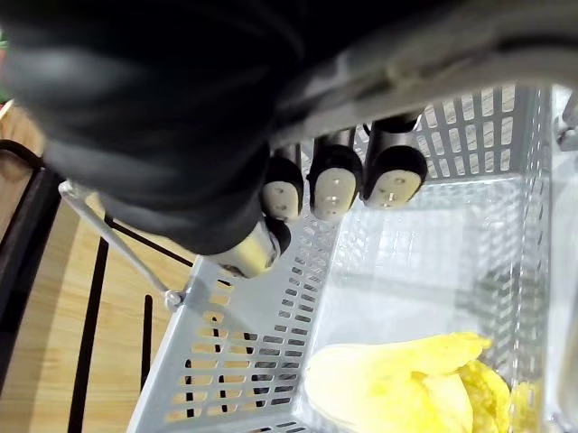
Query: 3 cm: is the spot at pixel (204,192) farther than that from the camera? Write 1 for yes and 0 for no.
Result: 1
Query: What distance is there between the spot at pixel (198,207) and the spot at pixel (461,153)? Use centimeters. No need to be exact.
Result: ~30 cm
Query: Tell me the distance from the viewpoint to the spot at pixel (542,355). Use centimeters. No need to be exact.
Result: ~12 cm
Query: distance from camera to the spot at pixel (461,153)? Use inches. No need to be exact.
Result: ~11 in
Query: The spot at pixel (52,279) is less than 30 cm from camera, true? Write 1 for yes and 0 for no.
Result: 0
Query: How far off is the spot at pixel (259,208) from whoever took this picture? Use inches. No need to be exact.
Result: ~3 in
